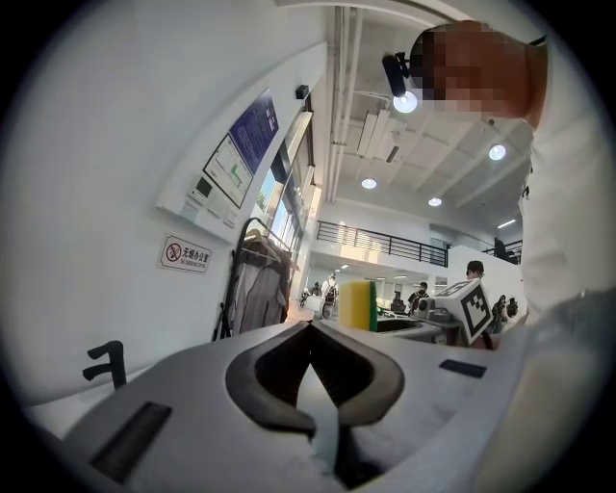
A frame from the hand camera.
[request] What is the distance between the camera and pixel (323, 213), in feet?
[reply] 18.1
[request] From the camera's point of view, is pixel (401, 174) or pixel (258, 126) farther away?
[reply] pixel (401, 174)
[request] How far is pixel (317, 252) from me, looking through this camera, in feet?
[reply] 17.2
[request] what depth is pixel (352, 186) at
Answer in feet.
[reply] 18.1
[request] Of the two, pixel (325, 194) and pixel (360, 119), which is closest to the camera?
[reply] pixel (360, 119)
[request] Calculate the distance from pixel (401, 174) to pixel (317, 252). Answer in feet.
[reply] 14.5
